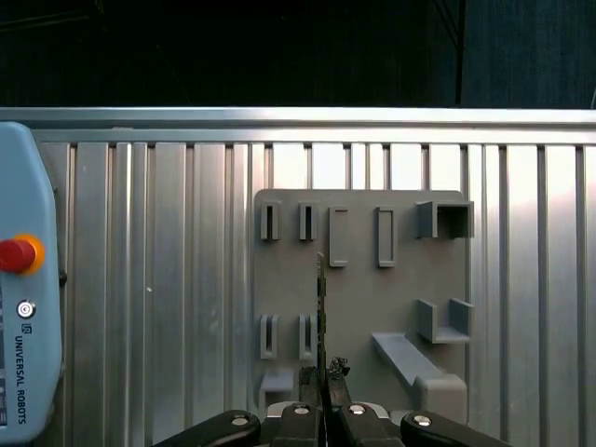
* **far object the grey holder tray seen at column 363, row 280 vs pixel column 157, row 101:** Pixel column 157, row 101
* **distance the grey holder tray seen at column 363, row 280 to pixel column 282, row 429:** 0.27 m
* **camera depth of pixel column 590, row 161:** 0.37 m
